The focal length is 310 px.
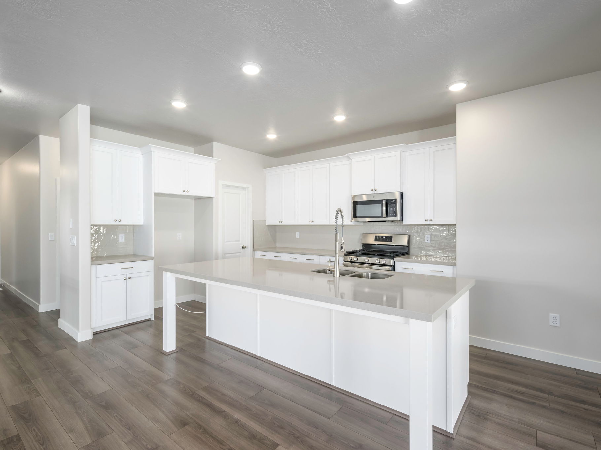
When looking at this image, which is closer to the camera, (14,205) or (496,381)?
(496,381)

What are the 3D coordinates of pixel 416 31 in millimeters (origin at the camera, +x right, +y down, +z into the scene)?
(782, -1302, 2125)

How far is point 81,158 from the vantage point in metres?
3.44

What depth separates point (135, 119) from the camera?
152 inches

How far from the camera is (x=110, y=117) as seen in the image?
379 cm

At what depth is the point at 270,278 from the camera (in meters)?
2.37

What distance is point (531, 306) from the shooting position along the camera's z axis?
302cm

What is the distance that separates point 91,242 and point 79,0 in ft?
11.0

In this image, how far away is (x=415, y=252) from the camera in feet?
14.5

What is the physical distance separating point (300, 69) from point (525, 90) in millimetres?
2164

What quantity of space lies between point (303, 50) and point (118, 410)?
2.88 metres

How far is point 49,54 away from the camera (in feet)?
7.63

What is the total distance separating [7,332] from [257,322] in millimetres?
3206

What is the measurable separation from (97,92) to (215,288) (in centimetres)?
226

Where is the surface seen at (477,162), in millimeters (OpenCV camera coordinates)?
(1829, -644, 3268)

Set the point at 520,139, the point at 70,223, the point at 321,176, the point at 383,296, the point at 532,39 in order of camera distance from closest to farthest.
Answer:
1. the point at 383,296
2. the point at 532,39
3. the point at 520,139
4. the point at 70,223
5. the point at 321,176

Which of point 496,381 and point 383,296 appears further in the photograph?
point 496,381

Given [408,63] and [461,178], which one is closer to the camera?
[408,63]

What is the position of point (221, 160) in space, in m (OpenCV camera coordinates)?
(-1.27, -1.05, 5.06)

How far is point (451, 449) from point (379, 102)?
3007 mm

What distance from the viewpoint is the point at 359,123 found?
4059 millimetres

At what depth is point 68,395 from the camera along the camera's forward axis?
231 centimetres

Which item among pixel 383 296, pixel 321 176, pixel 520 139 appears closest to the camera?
pixel 383 296
